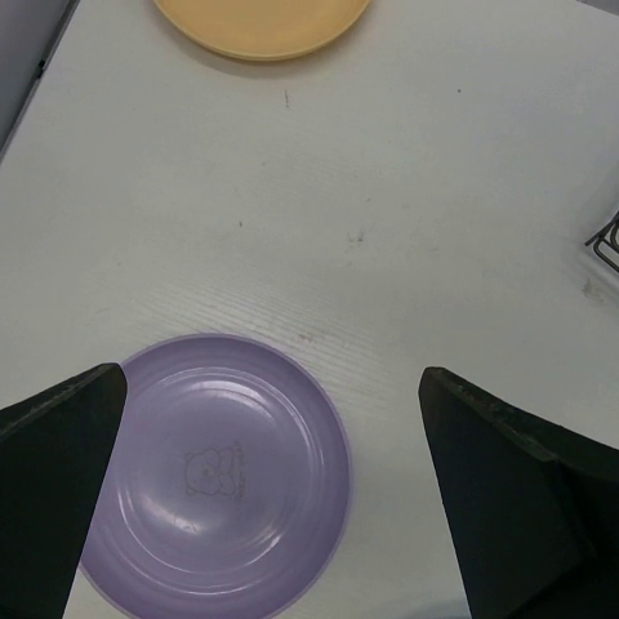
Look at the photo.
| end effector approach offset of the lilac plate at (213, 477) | 2.3 in |
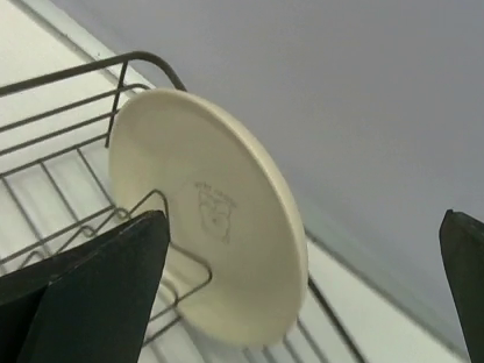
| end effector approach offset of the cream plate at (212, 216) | 3.7 in |
